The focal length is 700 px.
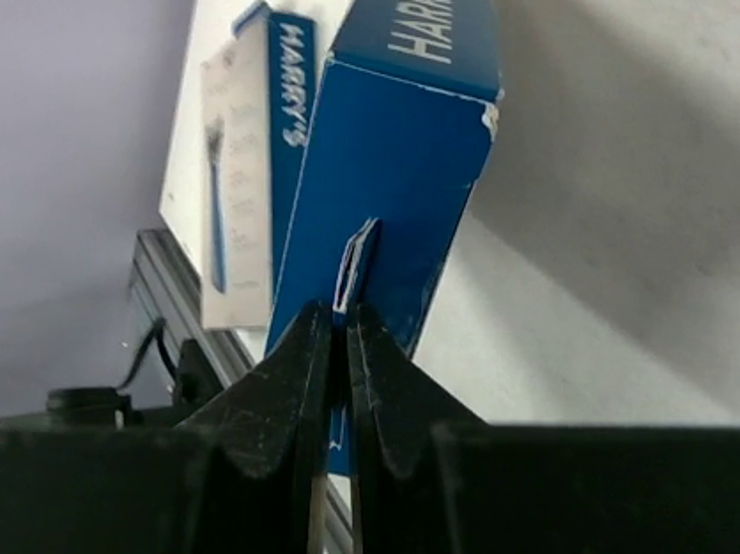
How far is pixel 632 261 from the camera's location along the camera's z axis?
0.775 ft

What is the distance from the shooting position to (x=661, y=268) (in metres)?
0.228

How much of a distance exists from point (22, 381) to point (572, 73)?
26.91 inches

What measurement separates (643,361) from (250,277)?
0.796 ft

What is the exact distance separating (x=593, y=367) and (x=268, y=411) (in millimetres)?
188

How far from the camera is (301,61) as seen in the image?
408 millimetres

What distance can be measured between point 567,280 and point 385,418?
0.623ft

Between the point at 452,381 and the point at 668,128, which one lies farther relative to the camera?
the point at 452,381

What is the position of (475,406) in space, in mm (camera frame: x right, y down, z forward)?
(44, 54, 302)

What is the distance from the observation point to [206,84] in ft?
1.574

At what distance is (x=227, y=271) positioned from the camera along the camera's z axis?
44.2 cm

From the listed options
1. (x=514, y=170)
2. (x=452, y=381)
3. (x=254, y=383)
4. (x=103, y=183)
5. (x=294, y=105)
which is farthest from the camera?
(x=103, y=183)

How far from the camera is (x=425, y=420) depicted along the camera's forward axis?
8.3 cm

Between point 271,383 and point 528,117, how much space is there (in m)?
0.208

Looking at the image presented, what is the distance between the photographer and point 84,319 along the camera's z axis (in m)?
0.740

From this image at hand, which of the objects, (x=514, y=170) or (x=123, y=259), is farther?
(x=123, y=259)

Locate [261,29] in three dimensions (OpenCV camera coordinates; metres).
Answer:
(-0.065, -0.148, 0.404)

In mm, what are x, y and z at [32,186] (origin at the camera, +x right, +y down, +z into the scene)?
(-322, -86, 646)

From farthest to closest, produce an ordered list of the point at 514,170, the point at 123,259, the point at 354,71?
the point at 123,259, the point at 514,170, the point at 354,71

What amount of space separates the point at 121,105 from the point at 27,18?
0.370 ft

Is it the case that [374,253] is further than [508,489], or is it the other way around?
[374,253]

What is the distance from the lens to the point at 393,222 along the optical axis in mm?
138

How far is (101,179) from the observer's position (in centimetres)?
67.7
